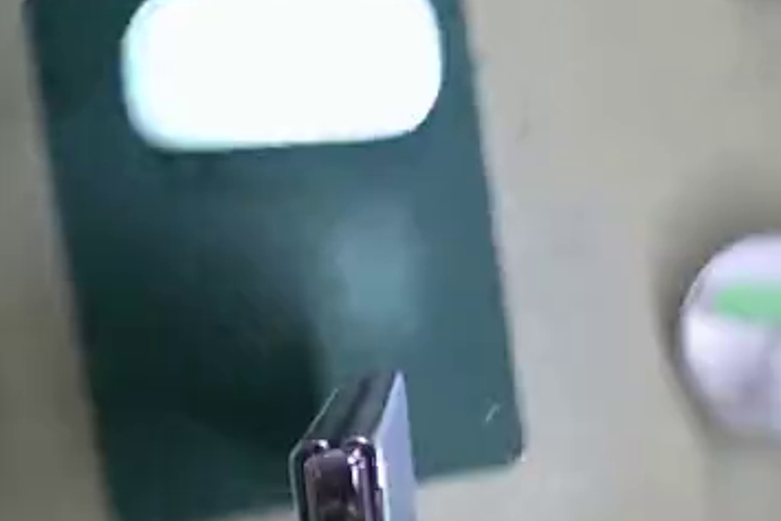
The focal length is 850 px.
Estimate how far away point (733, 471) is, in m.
0.364
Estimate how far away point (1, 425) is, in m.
0.309
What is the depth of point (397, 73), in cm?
30.7
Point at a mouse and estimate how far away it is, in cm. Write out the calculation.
Position in the image: (282, 60)
Edge pixels: (121, 67), (441, 46)
Size in the image = √((441 - 121)² + (67 - 46)²) = 321 px
Physical size ≈ 11.5 cm
Depth = focal length × physical size / size in the image = 850 × 11.5 / 321 = 30.5 cm
